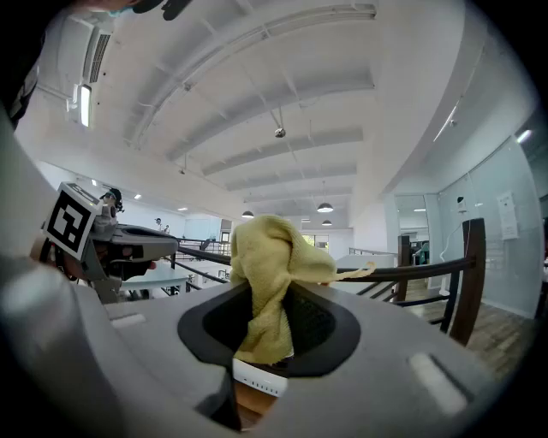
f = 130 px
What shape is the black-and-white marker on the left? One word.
Square
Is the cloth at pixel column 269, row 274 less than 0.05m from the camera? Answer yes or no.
No.
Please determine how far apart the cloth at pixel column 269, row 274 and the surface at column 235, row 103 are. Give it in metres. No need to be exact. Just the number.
3.0
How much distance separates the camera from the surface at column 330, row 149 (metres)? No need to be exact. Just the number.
3.1
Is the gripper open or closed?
It is closed around the yellowish cloth.
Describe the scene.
A grey gripper with dark pads holds a yellowish cloth in the middle of a fisheye view. Behind it is a large, bright room with a white beamed ceiling, dark railings and glass panels on the right. A black-and-white square marker is on the left.
